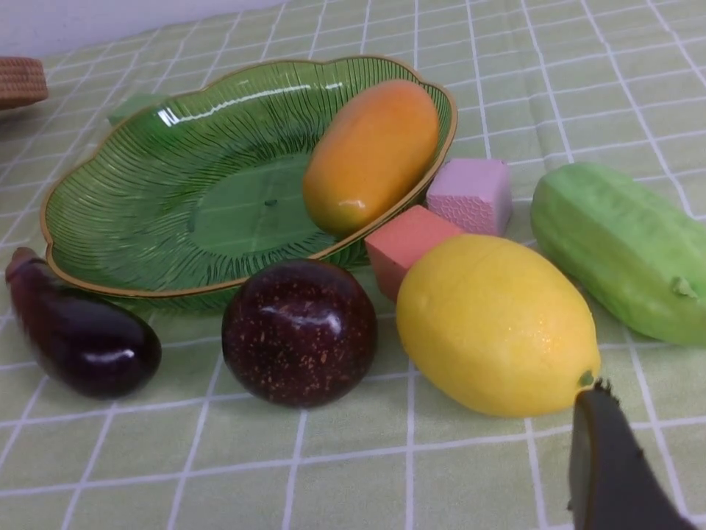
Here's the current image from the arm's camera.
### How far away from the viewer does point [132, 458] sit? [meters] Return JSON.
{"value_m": 0.310}

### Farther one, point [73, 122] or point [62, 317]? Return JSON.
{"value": "point [73, 122]"}

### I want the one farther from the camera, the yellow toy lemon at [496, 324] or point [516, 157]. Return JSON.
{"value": "point [516, 157]"}

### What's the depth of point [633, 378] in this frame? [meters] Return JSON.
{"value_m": 0.275}

